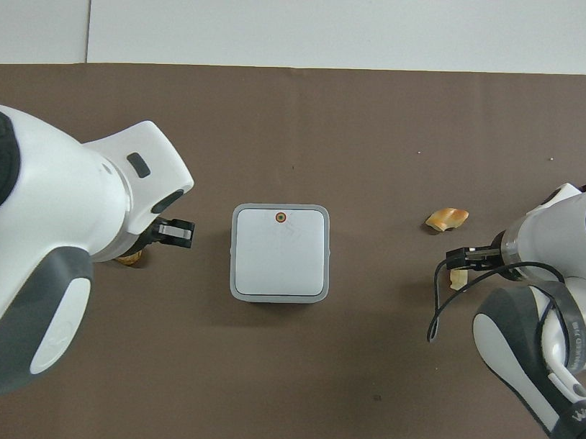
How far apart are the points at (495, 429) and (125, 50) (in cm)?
95.8
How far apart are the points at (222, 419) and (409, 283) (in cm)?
40.4
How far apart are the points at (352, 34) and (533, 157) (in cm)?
40.7
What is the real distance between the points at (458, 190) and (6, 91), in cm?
85.9
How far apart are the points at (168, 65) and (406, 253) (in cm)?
56.3
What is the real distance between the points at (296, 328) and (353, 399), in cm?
15.6
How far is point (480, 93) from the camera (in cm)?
92.9
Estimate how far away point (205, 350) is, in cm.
85.8
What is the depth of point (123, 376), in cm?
85.0
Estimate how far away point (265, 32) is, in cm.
93.9
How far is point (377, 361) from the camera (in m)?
0.86
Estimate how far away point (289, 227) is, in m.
0.76
